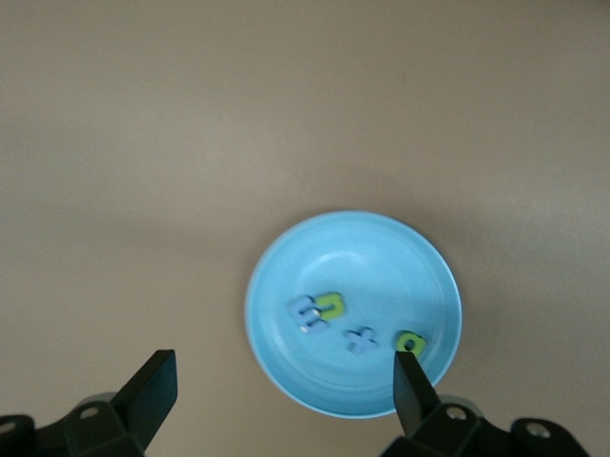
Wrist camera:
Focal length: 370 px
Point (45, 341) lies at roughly 40.4 cm from the camera.
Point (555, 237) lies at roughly 34.3 cm from the camera.
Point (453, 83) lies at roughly 33.7 cm from the camera.
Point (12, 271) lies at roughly 39.8 cm from the camera.
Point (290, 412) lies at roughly 38.7 cm from the camera.
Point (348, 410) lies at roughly 35.7 cm from the camera.
